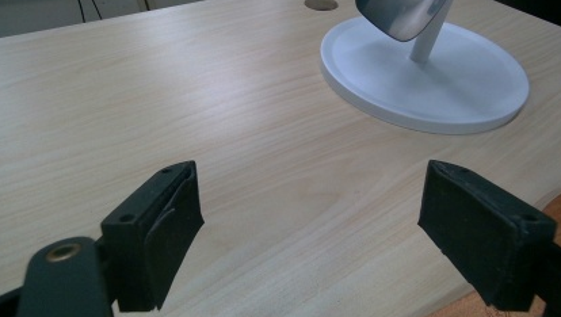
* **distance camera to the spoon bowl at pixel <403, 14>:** 23.5 cm.
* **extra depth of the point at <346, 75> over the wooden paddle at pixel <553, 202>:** 7.7 cm.
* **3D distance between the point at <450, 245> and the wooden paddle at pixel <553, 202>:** 18.7 cm.
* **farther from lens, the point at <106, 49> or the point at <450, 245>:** The point at <106, 49>.
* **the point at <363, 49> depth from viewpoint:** 31.5 cm.
